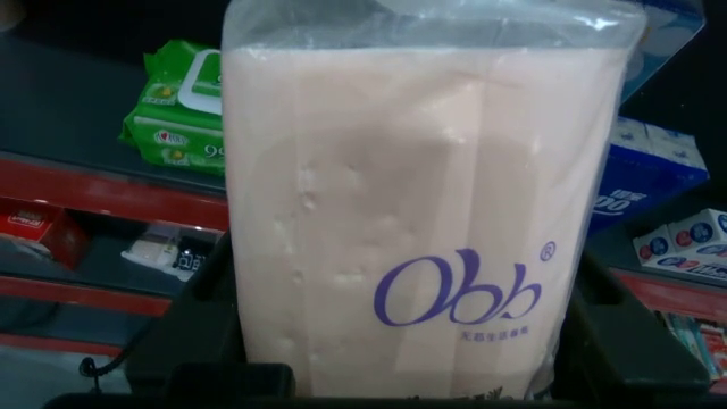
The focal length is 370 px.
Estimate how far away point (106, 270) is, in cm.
68.8
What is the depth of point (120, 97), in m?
0.386
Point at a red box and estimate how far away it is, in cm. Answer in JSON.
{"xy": [39, 226], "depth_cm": 58.6}
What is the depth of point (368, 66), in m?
0.054
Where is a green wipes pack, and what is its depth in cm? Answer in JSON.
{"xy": [173, 124], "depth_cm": 31.0}
